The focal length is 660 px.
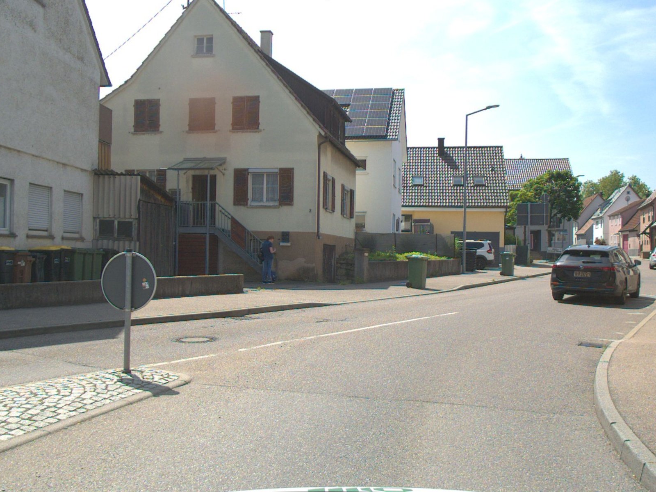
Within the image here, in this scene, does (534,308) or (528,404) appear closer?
(528,404)

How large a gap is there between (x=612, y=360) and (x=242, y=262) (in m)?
18.0

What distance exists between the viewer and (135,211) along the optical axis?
20546mm

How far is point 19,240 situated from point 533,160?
2450 inches

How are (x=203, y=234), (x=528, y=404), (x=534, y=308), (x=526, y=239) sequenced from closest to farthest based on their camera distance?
(x=528, y=404)
(x=534, y=308)
(x=203, y=234)
(x=526, y=239)

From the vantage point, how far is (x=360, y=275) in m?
23.7

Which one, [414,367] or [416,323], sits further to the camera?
[416,323]

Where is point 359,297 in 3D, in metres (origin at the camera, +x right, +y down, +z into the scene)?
(0.88, 1.37, 18.55)

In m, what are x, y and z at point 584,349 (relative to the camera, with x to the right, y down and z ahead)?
(3.74, 1.44, 9.67)

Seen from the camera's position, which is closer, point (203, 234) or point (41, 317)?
point (41, 317)

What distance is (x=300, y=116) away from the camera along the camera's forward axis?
2450 centimetres

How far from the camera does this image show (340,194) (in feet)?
95.1

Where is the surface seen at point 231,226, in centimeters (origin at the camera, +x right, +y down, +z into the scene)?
(-365, -69, 2497)

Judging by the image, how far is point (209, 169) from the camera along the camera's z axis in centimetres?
2368

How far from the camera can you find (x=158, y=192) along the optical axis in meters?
22.2

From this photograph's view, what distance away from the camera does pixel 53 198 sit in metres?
18.1

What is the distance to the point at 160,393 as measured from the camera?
6.31 meters

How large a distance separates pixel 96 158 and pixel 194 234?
478 cm

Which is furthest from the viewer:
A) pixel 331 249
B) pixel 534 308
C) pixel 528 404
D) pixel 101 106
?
pixel 331 249

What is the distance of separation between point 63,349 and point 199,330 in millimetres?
2590

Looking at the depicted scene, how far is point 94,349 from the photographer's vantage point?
923cm

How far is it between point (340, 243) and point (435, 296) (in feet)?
32.6

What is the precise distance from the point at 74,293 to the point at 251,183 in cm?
1214
